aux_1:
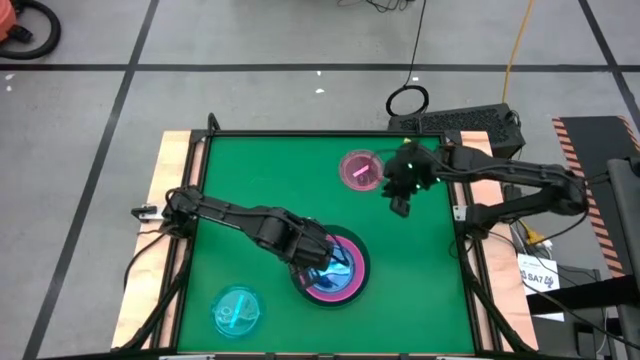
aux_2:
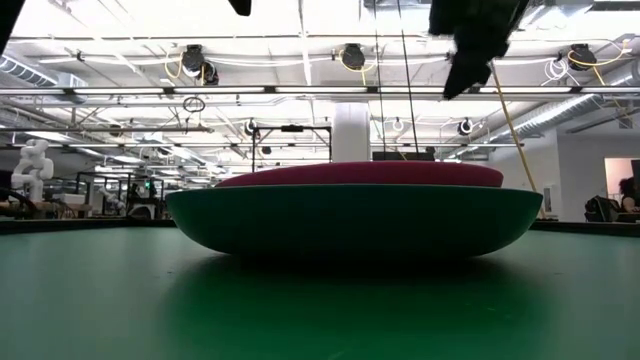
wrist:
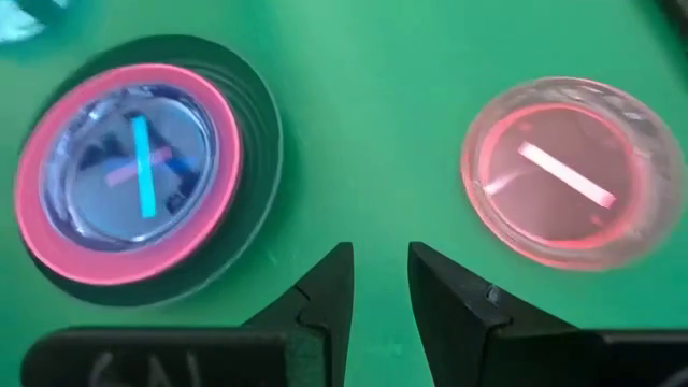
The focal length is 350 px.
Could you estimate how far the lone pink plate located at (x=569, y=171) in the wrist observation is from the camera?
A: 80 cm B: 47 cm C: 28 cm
C
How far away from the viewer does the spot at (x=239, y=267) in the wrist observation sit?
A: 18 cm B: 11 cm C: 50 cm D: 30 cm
D
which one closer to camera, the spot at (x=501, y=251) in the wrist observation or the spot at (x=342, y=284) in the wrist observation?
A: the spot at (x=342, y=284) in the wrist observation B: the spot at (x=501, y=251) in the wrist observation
A
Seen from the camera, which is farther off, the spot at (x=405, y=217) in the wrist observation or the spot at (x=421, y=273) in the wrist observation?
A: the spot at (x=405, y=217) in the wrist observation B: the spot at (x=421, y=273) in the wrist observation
A
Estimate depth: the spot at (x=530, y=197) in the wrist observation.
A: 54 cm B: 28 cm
B
